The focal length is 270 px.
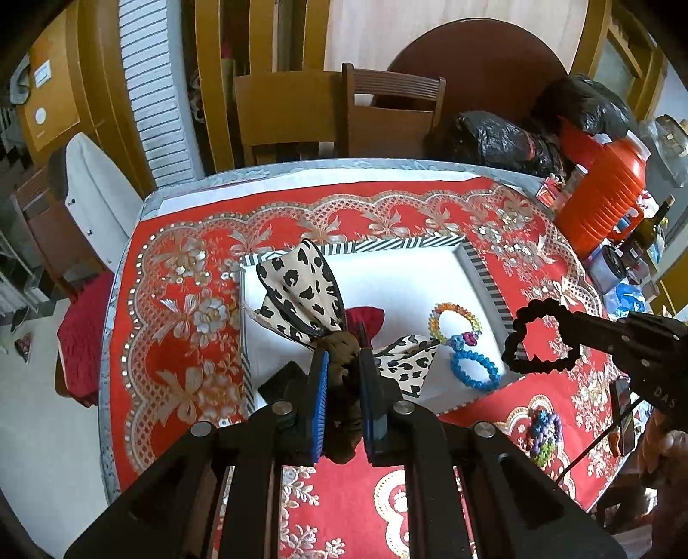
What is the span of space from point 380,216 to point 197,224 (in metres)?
0.312

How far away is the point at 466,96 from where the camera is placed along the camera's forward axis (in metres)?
0.790

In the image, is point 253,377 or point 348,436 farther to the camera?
point 253,377

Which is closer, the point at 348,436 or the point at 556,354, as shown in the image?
the point at 348,436

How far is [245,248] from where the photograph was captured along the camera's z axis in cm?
36.7

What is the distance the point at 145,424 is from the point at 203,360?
11.5 cm

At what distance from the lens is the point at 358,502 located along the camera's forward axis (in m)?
0.204

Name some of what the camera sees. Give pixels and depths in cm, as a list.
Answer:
- white tray (387,280): 35.4 cm
- leopard-print bow (303,295): 14.3 cm
- black scrunchie (540,338): 33.0 cm

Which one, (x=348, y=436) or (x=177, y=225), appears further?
(x=177, y=225)

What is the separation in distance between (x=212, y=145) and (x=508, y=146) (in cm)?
107.3

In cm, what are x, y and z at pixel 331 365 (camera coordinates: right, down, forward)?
(-0.6, 3.8, 12.6)

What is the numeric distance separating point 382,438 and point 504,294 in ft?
1.275

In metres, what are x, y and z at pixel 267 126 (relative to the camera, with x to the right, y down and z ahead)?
(-0.267, -0.560, 0.762)

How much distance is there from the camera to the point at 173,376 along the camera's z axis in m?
0.252

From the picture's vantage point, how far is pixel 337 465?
8.89 inches

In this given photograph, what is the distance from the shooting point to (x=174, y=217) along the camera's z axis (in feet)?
1.284

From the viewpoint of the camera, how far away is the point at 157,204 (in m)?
0.410

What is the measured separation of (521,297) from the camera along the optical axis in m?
0.370
